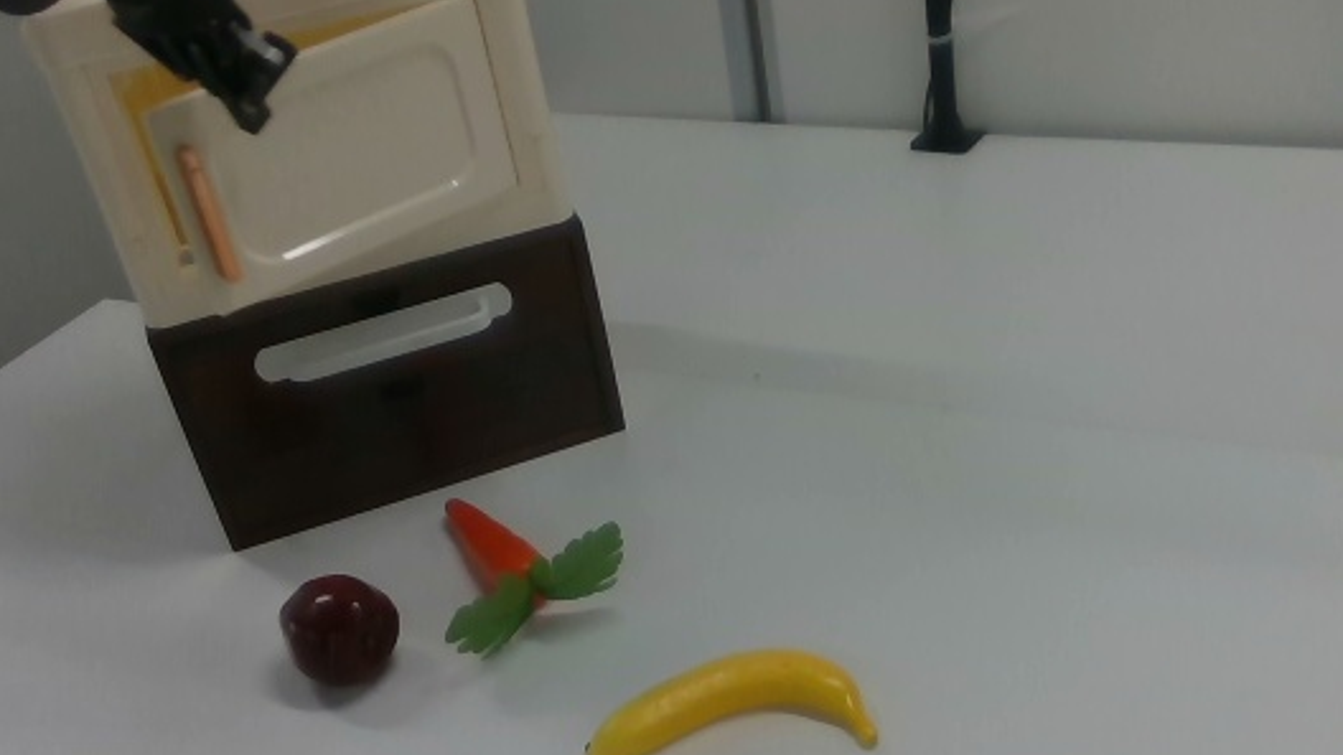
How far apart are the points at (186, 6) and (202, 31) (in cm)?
4.0
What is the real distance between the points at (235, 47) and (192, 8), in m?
0.041
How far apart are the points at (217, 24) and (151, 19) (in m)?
0.039
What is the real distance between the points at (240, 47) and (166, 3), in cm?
5.8
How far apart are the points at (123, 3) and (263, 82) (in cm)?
9.4
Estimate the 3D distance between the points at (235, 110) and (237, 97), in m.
0.023
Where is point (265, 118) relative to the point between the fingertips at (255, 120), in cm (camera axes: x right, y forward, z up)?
1.1, -1.3, -0.1
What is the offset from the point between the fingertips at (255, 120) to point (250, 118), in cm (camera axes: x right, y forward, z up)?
0.3, -1.8, -0.2
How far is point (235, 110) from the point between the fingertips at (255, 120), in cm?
2.9
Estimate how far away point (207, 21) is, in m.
0.919
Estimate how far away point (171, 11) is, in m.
0.900
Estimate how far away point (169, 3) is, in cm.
89.5
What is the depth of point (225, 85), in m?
0.982
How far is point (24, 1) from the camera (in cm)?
75.6
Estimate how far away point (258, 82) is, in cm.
96.5
